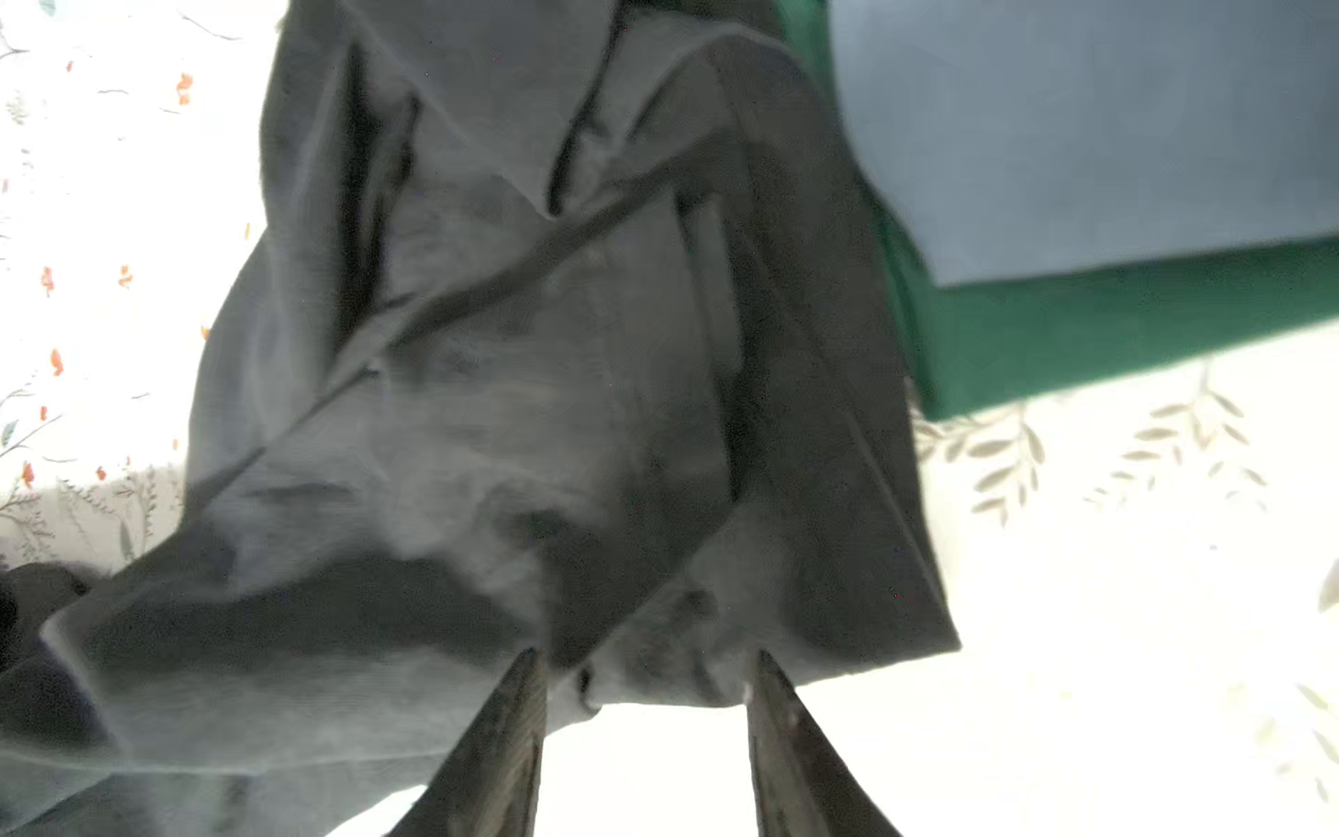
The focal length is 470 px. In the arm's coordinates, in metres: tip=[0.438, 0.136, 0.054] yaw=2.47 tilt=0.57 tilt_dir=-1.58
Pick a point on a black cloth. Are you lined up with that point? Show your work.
Black cloth: at (551, 411)
Spot straight below the gripper: (679, 616)
Gap right in the picture ≈ -0.025 m
Gap up in the picture ≈ 0.049 m
Picture right, in the arm's axes = (cos(yaw), sin(yaw)) = (cos(2.47), sin(2.47)) = (-0.783, 0.622)
Picture up, in the arm's axes = (-sin(yaw), cos(yaw)) = (-0.622, -0.783)
Move = gap right · picture right + gap up · picture up = -0.025 · (-0.783, 0.622) + 0.049 · (-0.622, -0.783) = (-0.011, -0.054) m
New position = tip + move = (0.438, 0.136) + (-0.011, -0.054) = (0.427, 0.082) m
Distance to move = √((-0.011)² + (-0.054)²) = 0.055 m
Lined up (within 0.02 m)? 0.055 ≥ 0.02, so no
